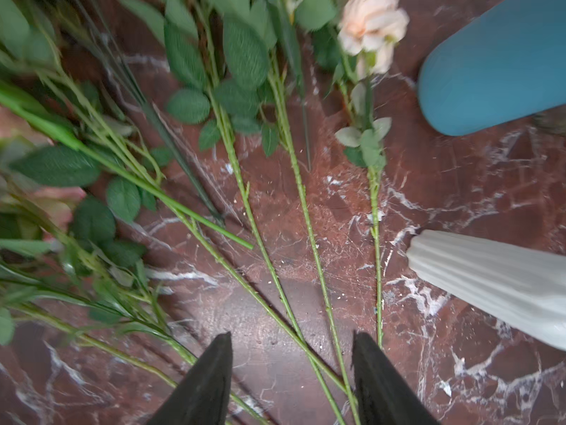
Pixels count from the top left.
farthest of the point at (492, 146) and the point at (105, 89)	the point at (492, 146)
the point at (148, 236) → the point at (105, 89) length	14 cm
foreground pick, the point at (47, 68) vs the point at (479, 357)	the point at (47, 68)
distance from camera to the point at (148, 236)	25 cm
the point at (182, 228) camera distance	25 cm
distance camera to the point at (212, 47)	22 cm
